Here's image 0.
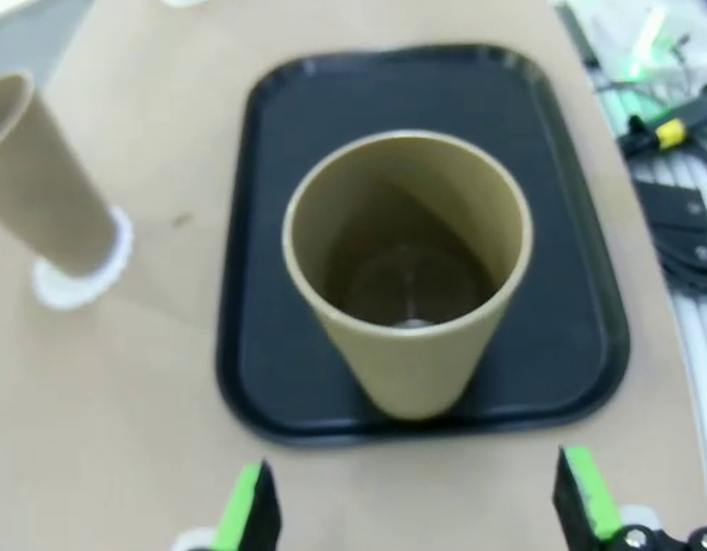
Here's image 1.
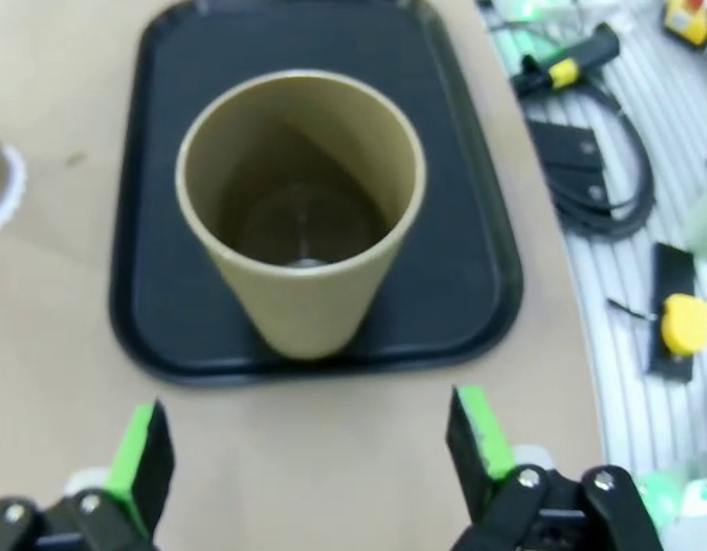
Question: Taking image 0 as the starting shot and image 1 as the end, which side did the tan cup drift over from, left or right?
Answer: right

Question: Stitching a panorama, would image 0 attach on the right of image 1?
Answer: no

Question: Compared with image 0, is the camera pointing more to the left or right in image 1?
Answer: right

